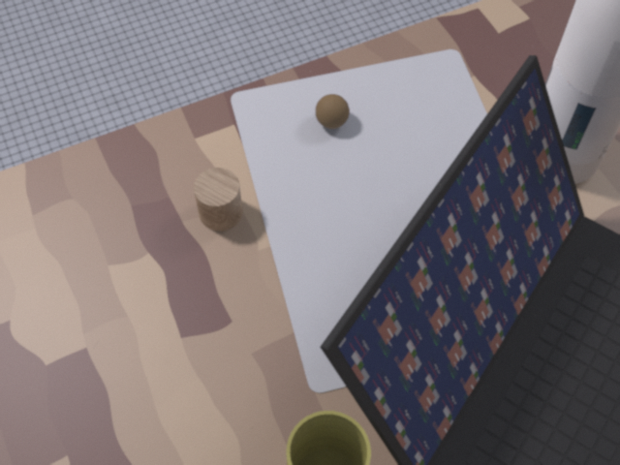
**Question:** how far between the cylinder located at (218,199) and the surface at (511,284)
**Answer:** My estimate is 310 mm.

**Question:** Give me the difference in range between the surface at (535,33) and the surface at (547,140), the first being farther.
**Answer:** The surface at (535,33) is farther by 236 mm.

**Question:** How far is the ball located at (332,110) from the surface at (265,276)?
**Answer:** The distance is about 207 mm.

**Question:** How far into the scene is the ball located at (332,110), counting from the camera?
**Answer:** Approximately 996 mm.

